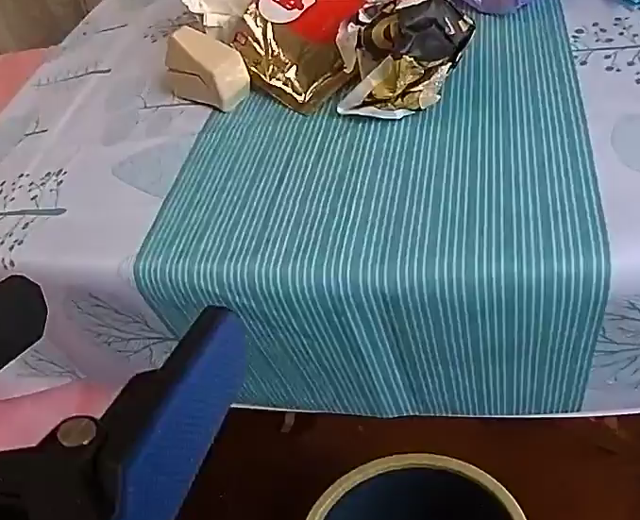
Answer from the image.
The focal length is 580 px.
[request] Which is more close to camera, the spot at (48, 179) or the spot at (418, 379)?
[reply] the spot at (418, 379)
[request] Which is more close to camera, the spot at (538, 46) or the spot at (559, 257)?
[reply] the spot at (559, 257)
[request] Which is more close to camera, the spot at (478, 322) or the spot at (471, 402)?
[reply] the spot at (478, 322)
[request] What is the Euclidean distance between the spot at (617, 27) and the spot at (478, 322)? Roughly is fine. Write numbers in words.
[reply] twenty-three centimetres
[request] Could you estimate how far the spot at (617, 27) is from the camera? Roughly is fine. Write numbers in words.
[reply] thirty-three centimetres
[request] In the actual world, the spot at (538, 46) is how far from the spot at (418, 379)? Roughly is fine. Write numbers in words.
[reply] twenty-two centimetres
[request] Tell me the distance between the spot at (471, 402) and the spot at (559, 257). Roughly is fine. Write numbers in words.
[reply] thirteen centimetres
